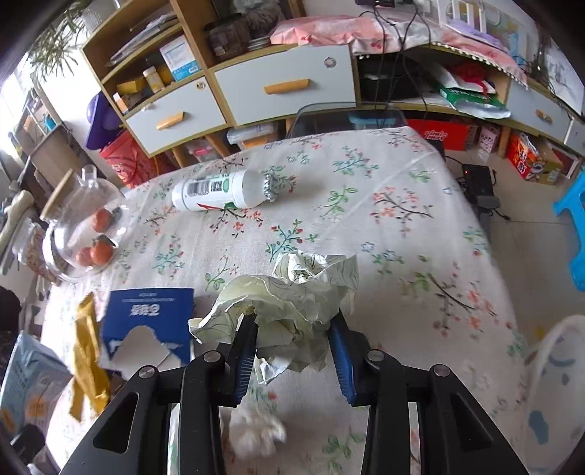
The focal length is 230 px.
Which has the larger depth value, point <370, 220> or point <442, 136>? Point <442, 136> is further away.
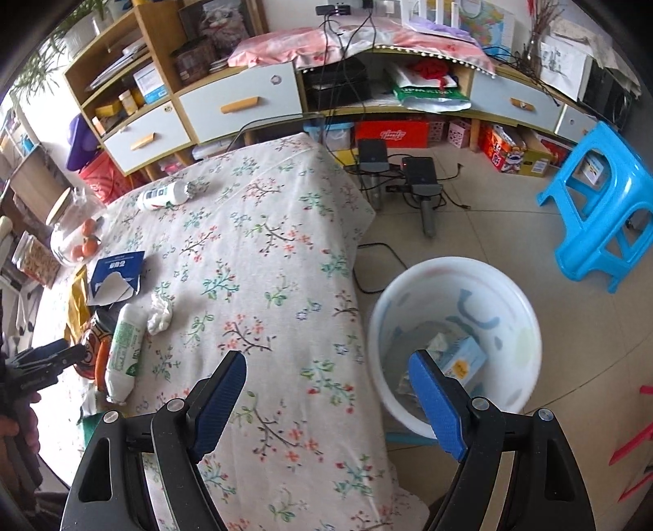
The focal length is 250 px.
Which has the larger depth value, point <365, 208> or point <429, 87>? Point <429, 87> is further away.
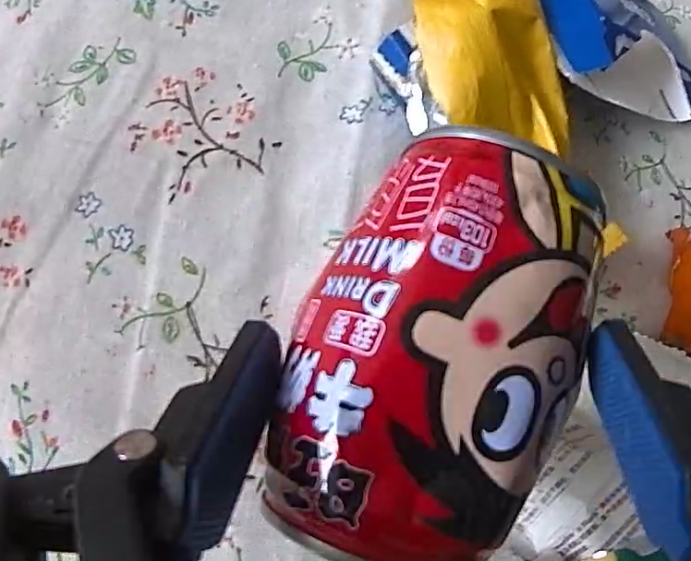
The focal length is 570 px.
Which has the larger depth value, point <234, 277> or point <459, 291>? Point <234, 277> is further away.
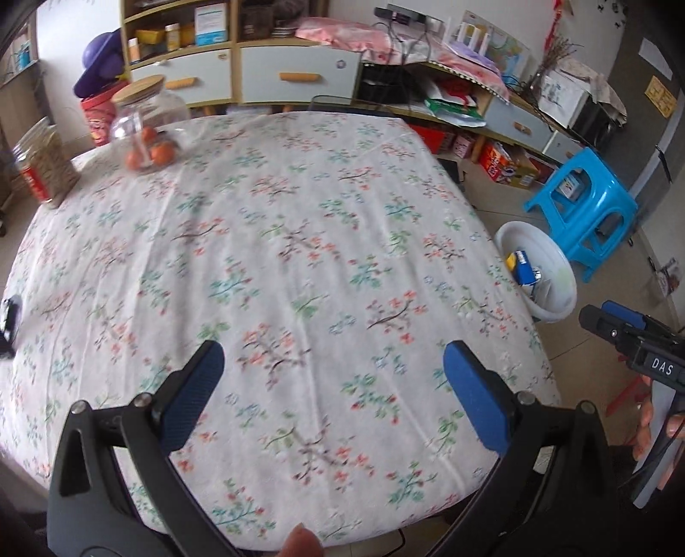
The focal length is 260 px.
Which has the larger depth value, point <131, 166> or point <213, 83>? Point <213, 83> is further away.
